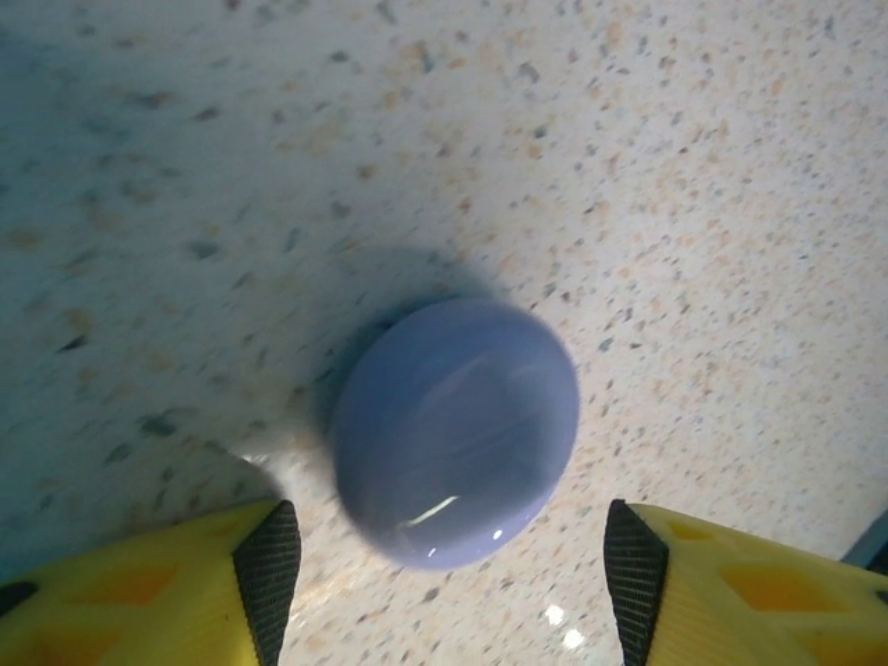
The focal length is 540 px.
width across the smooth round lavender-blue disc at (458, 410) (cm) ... 5
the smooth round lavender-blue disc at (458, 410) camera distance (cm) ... 8
